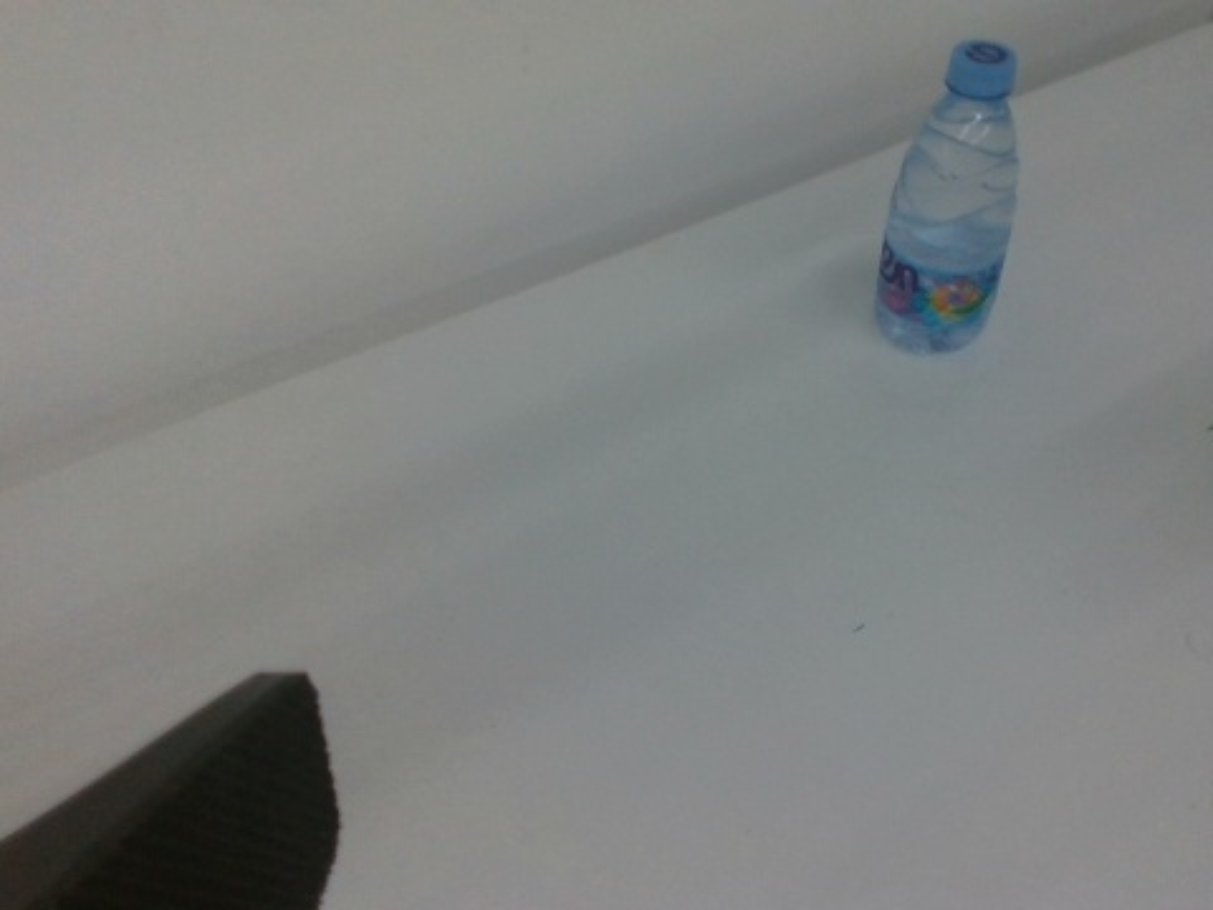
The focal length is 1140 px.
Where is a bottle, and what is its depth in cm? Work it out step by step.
Position in the image: (948, 223)
Edge pixels: (894, 185), (1011, 209)
Apparent size = √((1011 - 894)² + (209 - 185)²) = 119 px
Physical size ≈ 6.0 cm
Distance from the camera = focal length × physical size / apparent size = 1140 × 6.0 / 119 = 57.5 cm
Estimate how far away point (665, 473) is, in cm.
57.0
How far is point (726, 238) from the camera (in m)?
0.703
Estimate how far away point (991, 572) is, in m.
0.528
